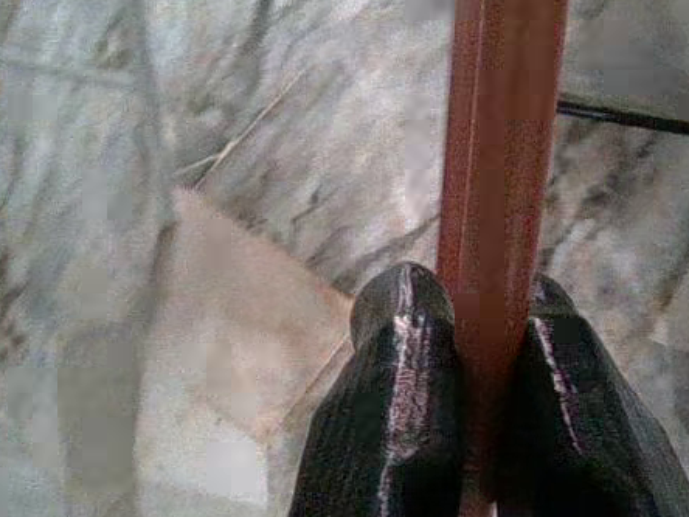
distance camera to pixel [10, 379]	78.4 cm
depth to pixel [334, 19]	92.1 cm
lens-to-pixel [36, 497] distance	72.6 cm
